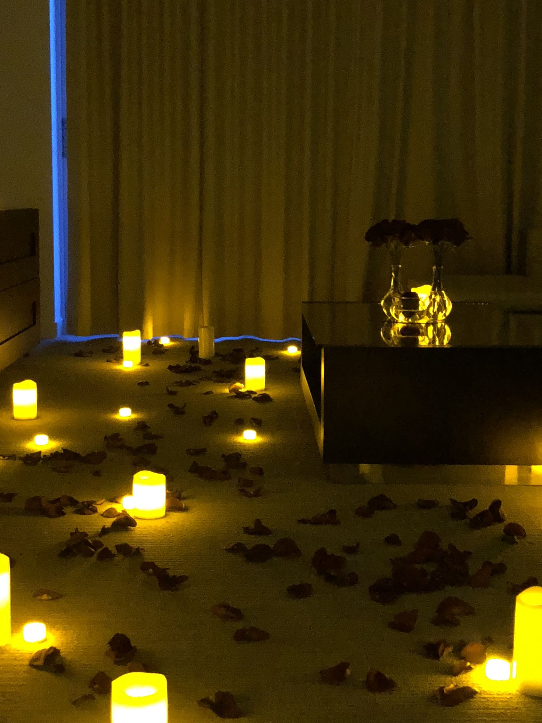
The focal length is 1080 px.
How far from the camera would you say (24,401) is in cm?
362

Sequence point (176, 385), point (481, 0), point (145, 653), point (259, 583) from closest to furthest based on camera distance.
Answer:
1. point (145, 653)
2. point (259, 583)
3. point (176, 385)
4. point (481, 0)

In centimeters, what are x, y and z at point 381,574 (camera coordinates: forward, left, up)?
(224, -23, -44)

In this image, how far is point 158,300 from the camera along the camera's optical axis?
5562mm

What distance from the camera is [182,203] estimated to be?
18.0ft

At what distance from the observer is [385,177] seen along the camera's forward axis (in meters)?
5.52

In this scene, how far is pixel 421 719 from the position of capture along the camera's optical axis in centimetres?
162

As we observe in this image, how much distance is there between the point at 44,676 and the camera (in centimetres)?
172

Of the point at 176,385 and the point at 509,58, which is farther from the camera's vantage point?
the point at 509,58

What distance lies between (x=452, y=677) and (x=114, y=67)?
14.1 ft

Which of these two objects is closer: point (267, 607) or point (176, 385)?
point (267, 607)

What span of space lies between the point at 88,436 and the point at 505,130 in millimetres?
3062

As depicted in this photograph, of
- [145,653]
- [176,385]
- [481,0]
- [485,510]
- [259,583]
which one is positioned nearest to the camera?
[145,653]

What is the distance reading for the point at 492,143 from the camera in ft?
17.8

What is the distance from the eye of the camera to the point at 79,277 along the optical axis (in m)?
5.54

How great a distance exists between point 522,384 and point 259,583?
1016mm

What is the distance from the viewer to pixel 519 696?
1693 mm

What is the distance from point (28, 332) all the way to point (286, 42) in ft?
6.51

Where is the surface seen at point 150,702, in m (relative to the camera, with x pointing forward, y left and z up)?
(1.45, 0.16, -0.46)

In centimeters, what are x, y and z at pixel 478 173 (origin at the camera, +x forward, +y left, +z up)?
(545, -104, 95)

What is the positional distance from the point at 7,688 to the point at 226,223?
13.2 feet

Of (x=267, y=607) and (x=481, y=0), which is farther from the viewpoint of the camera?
(x=481, y=0)

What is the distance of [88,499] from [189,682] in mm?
1046
